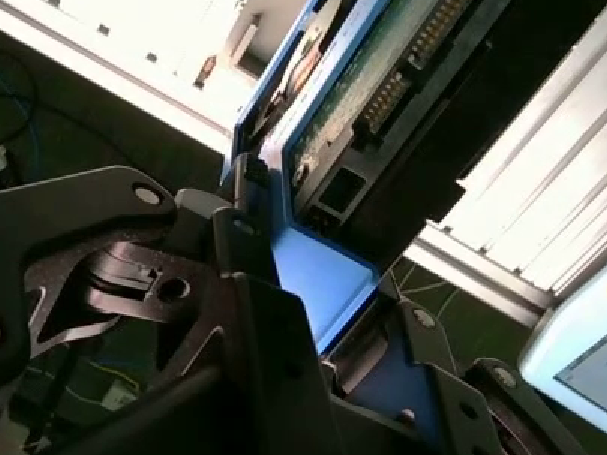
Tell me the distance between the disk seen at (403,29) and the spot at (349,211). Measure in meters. 0.041 m
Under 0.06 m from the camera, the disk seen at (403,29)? No
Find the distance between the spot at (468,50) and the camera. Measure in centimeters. 12.1 cm
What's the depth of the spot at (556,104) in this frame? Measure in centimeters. 47.4 cm
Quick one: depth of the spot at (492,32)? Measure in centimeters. 11.8 cm
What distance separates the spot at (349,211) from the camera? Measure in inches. 5.3 in
